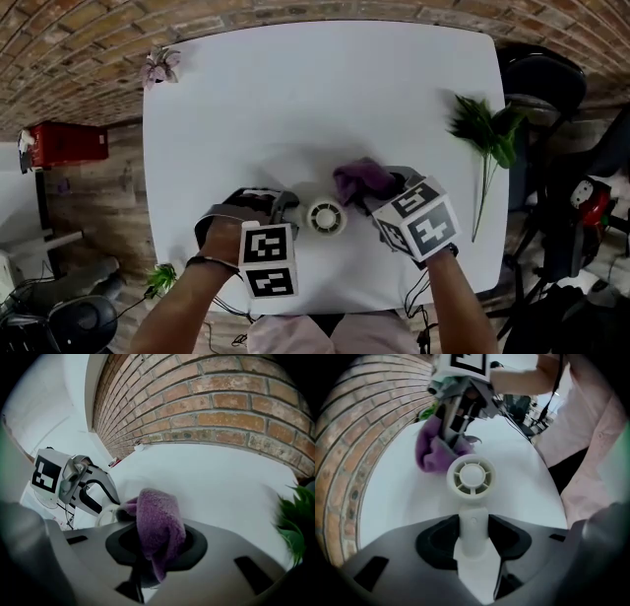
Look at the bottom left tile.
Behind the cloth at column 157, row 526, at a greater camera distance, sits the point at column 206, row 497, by 2.0 inches.
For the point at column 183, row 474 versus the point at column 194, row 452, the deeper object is the point at column 194, row 452.
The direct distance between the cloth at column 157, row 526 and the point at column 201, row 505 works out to 3.5 inches.
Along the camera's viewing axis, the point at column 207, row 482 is 5.6 inches out.
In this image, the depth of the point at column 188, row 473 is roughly 7.1 inches.
